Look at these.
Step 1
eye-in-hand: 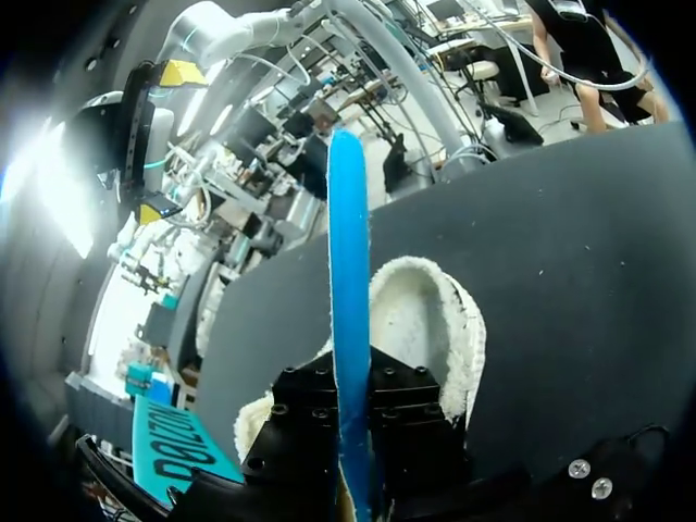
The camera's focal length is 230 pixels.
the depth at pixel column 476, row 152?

Approx. 30.5 inches.

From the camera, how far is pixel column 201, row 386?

Approx. 15.5 inches.

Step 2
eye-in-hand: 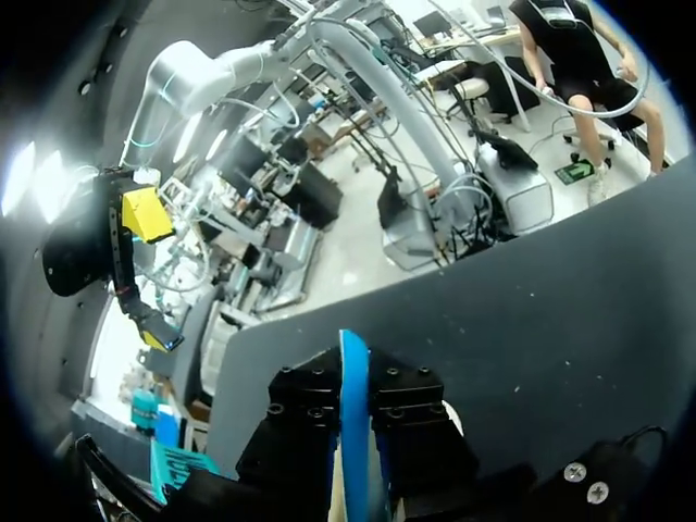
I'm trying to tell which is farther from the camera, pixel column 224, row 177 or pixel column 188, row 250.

Pixel column 188, row 250.

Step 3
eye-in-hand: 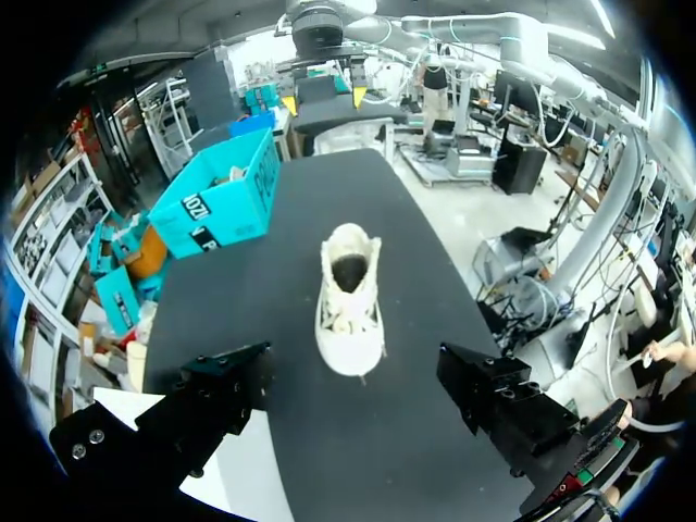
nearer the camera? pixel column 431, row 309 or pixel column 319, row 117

Pixel column 431, row 309.

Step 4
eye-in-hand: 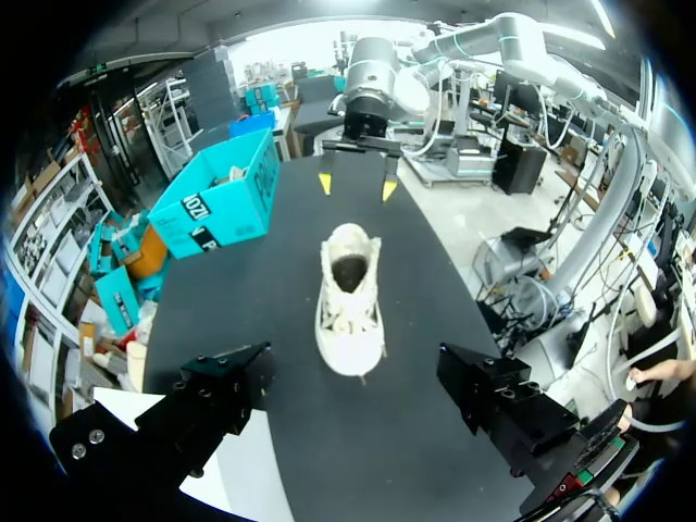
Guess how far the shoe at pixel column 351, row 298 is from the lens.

Approx. 11.5 inches.

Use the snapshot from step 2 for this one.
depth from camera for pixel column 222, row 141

Approx. 165.3 inches.

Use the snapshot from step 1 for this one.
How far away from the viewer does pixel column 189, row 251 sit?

Approx. 136.8 inches.

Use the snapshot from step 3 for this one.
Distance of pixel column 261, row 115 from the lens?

Approx. 47.5 inches.

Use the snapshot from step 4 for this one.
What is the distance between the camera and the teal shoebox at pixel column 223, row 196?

Approx. 15.8 inches.

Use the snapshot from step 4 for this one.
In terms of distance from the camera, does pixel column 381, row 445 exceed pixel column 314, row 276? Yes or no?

No.

